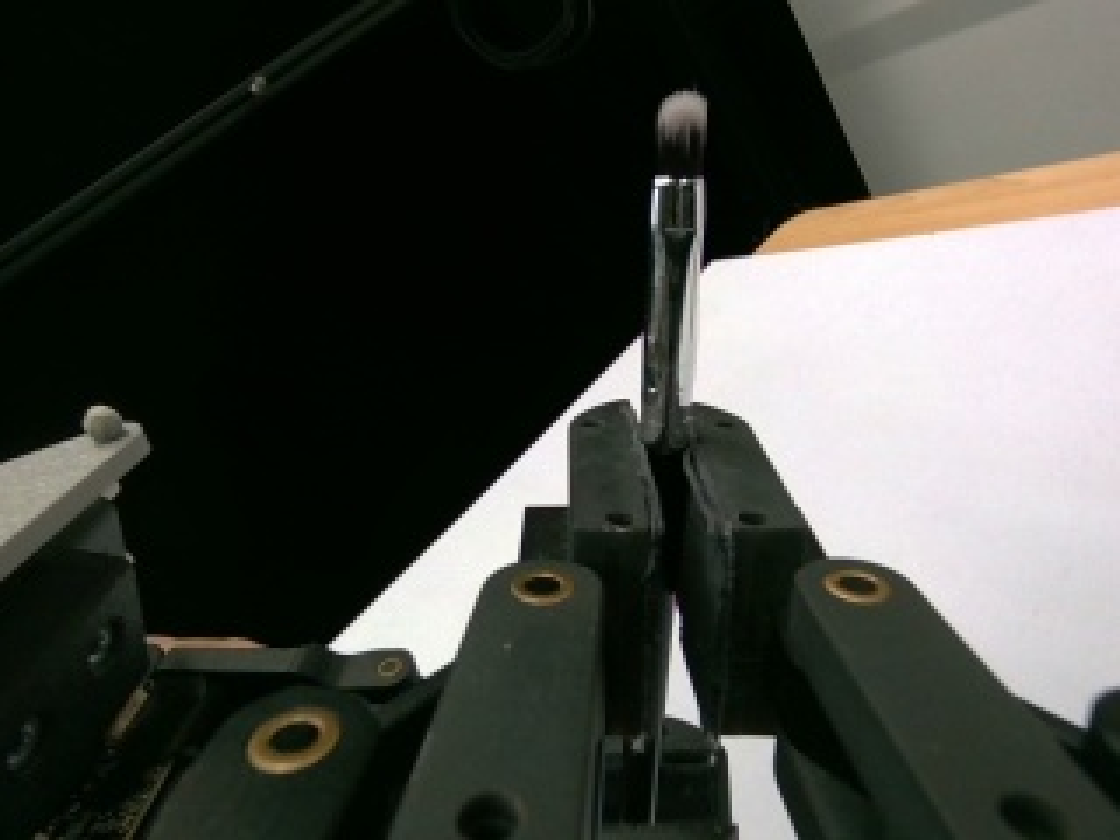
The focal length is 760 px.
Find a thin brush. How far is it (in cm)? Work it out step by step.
Position in the image: (677, 197)
Endpoints: (664, 450), (684, 94)
Size in pixels = sqrt((684 - 664)^2 + (450 - 94)^2) = 357 px
Real size: about 4.4 cm
Depth = focal length * real size / size in pixels = 760 * 4.4 / 357 = 9.4 cm
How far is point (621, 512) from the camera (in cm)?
8.2
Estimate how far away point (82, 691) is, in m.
0.119
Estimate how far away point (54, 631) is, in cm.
11.2
